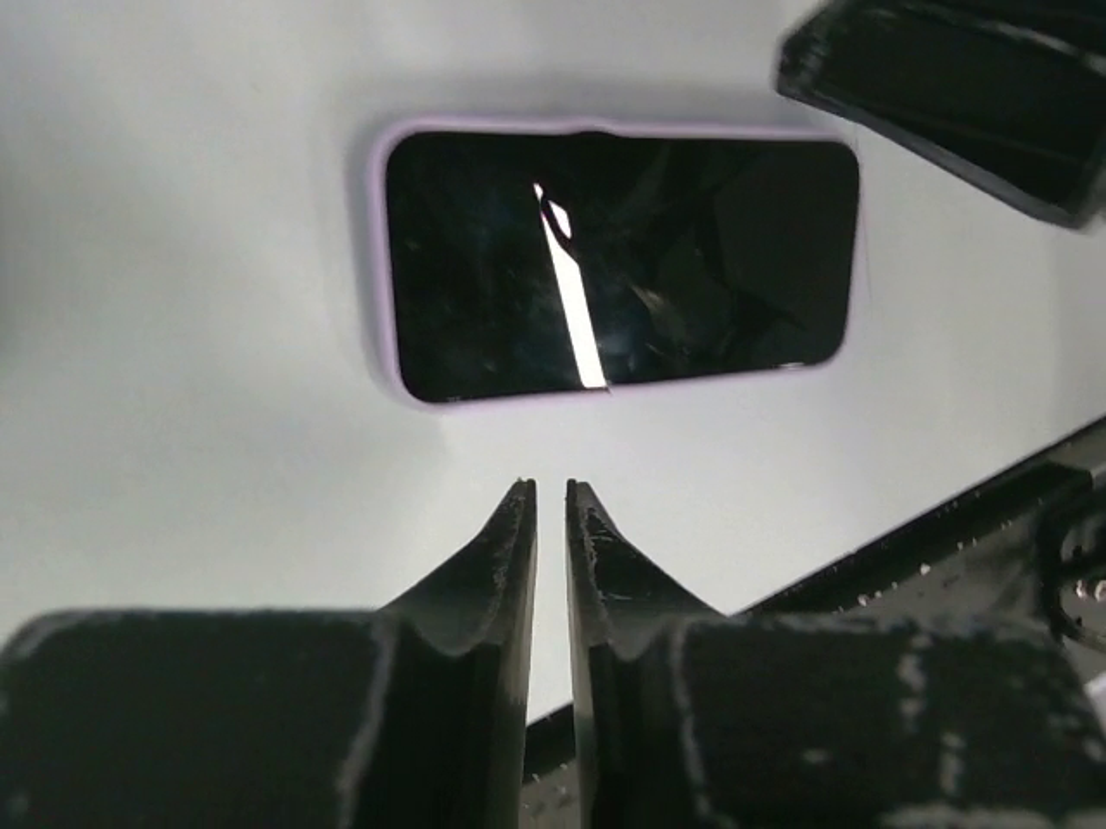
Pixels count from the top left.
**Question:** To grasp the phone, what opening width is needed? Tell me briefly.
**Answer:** Close to 7.5 cm.

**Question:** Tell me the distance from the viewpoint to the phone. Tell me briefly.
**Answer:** 18.9 cm from the camera.

